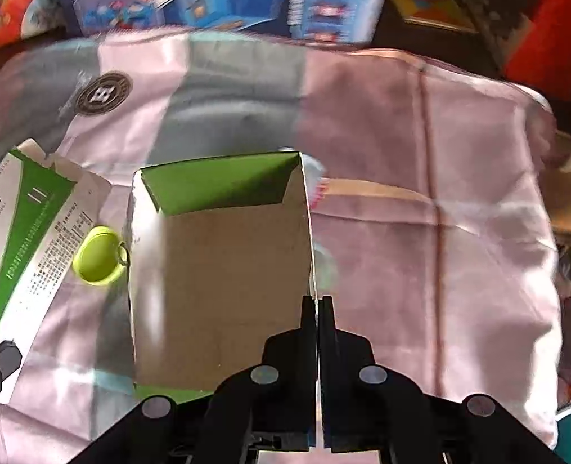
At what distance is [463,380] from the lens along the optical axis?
0.857 ft

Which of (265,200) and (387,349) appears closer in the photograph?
(265,200)

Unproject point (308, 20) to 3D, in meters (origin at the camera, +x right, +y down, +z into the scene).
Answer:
(0.022, -0.244, 0.346)

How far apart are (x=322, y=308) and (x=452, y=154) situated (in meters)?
0.305

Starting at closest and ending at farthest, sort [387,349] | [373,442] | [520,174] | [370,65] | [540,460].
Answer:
1. [540,460]
2. [373,442]
3. [387,349]
4. [520,174]
5. [370,65]

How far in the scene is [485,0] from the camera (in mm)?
441

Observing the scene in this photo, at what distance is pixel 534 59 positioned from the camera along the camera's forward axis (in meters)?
0.374

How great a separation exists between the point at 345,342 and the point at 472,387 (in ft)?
0.815

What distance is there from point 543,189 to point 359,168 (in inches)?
18.39

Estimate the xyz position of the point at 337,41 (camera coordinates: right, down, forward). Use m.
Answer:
(0.059, -0.229, 0.370)

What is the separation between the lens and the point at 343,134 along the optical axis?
364 mm

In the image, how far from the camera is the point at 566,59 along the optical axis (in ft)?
1.148

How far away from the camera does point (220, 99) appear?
378 mm

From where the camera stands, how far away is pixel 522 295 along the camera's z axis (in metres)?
0.263

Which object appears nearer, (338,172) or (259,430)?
(259,430)

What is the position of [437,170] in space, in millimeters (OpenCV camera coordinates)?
(160, -65, 338)

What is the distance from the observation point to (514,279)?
0.877 ft

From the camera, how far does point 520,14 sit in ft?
1.130

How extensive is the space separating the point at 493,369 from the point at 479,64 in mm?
442

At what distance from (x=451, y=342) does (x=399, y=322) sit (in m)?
0.054

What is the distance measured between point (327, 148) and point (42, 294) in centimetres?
29.5

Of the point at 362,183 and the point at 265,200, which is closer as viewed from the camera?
the point at 265,200

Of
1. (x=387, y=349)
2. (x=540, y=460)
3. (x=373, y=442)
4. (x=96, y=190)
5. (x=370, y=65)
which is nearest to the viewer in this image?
(x=540, y=460)
